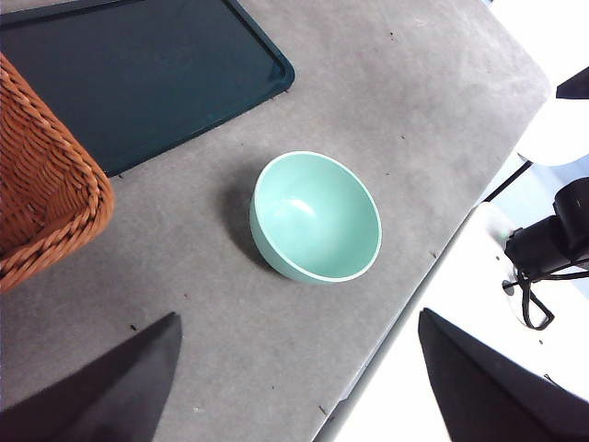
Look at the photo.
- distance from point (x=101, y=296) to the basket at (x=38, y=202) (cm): 7.7
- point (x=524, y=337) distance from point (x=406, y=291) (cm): 17.0
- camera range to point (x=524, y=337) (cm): 48.4
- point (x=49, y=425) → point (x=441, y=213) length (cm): 49.1
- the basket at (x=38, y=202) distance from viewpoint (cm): 28.5
